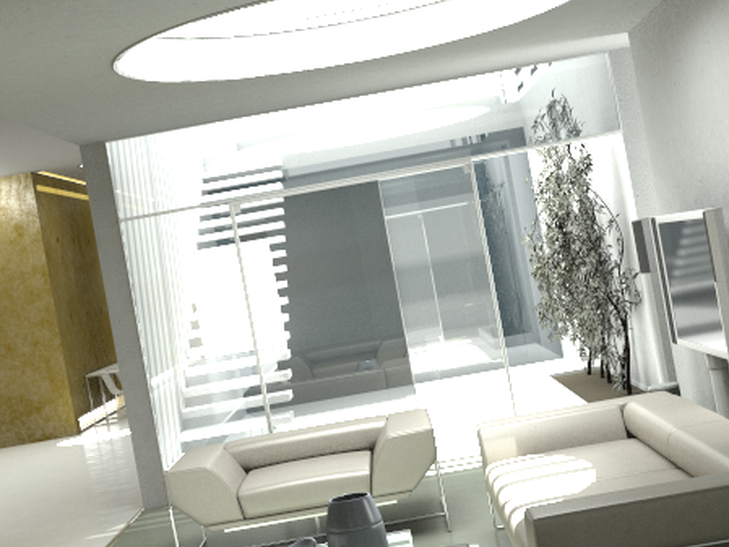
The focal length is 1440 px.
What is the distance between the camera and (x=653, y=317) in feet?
29.7

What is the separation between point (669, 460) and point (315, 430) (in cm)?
269

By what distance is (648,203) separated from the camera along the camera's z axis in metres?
10.4

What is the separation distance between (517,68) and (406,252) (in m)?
1.55

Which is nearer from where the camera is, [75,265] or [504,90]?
[504,90]

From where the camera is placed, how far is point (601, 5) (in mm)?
8175

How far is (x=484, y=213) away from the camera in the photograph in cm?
1657

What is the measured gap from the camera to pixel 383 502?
773 cm

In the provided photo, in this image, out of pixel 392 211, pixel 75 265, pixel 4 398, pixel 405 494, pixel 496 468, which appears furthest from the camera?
pixel 75 265

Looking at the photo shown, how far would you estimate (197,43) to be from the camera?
8.22 metres

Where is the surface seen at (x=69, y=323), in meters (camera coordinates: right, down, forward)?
(-3.77, 0.64, 18.29)

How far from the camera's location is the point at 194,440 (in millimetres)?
10497

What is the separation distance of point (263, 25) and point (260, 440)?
2444 mm

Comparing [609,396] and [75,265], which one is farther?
[75,265]

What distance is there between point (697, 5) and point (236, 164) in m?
3.96

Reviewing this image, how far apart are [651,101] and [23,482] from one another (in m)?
7.34

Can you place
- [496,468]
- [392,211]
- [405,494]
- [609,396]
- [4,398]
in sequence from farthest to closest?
[4,398], [609,396], [392,211], [405,494], [496,468]

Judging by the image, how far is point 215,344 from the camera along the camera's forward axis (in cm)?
1049

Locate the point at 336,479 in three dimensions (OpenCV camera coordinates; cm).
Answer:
(-15, 111, 772)

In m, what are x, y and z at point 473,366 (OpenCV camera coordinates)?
(0.78, 0.67, 10.43)

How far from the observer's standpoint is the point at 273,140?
1047 centimetres

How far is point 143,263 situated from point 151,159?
30.0 inches

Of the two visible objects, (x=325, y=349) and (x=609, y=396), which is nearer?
(x=325, y=349)
